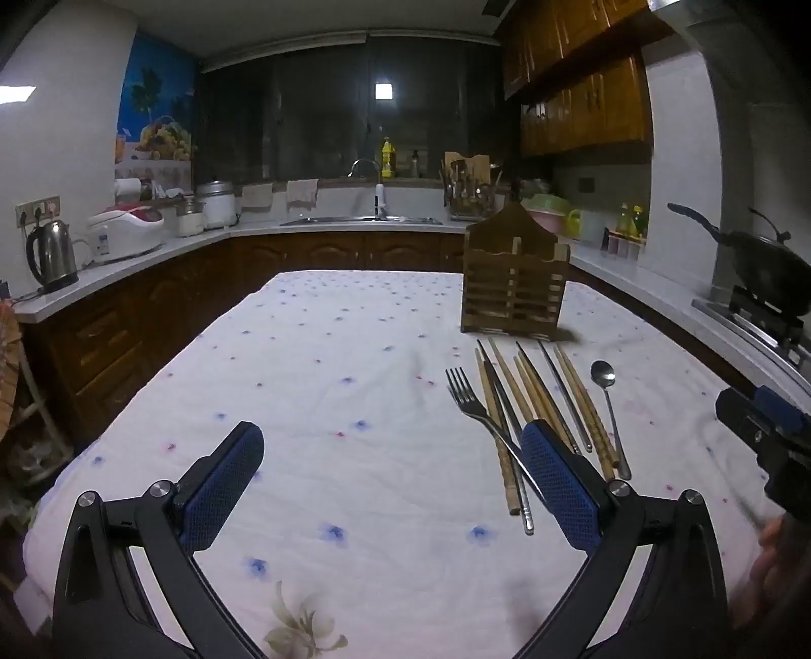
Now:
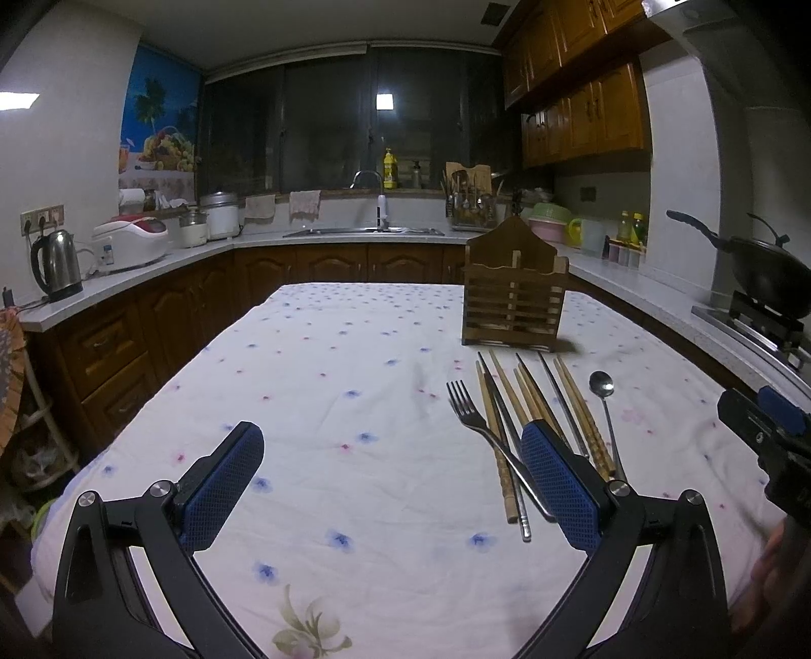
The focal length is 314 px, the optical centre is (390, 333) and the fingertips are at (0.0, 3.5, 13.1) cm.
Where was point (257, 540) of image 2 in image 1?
[246, 533]
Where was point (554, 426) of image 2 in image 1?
[554, 419]
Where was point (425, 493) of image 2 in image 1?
[422, 483]
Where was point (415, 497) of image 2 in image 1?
[412, 487]
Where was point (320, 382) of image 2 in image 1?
[314, 368]
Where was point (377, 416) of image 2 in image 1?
[373, 403]
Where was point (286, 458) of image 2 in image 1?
[277, 445]
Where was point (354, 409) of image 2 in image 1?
[349, 396]
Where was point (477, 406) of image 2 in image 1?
[476, 394]
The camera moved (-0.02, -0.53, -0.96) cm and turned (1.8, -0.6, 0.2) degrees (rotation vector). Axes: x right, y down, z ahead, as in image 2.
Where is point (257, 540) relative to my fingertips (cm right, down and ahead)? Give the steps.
In image 1: (246, 533)
Lens distortion: too large to triangulate
Depth ≈ 15.4 cm
Right of the camera ≈ -8.5 cm
Down from the camera ≈ 13.2 cm
From the fingertips = (right, down, depth) − fingertips = (-8.5, 13.2, 15.4) − (0.0, 3.5, 13.1) = (-8.5, 9.7, 2.3) cm
Is that point where the fingertips would close? no
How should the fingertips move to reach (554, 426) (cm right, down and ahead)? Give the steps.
In image 1: (554, 419)
Lens distortion: too large to triangulate
Depth ≈ 26.2 cm
Right of the camera ≈ 15.7 cm
Down from the camera ≈ 8.9 cm
From the fingertips = (right, down, depth) − fingertips = (15.7, 8.9, 26.2) − (0.0, 3.5, 13.1) = (15.7, 5.4, 13.1) cm
Is that point where the fingertips would close? no
